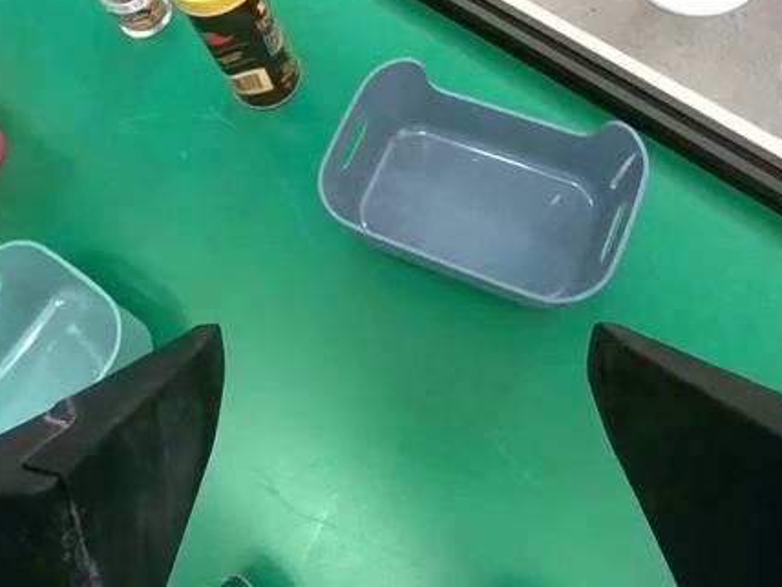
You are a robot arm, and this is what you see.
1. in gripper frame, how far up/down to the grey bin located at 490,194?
1.4 inches down
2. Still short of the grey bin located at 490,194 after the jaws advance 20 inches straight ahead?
No
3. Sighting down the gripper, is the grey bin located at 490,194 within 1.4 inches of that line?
No
